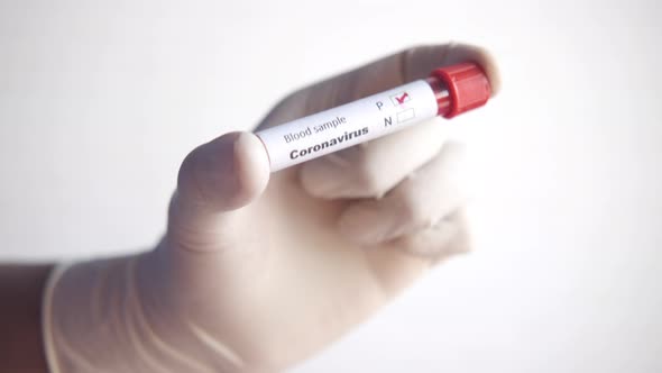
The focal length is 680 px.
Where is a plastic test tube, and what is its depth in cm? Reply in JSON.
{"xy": [377, 115], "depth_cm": 21.5}
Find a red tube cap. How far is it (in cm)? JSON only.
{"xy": [465, 87], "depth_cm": 23.1}
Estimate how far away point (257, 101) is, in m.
0.346
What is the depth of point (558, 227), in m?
0.342
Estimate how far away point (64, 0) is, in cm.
33.1
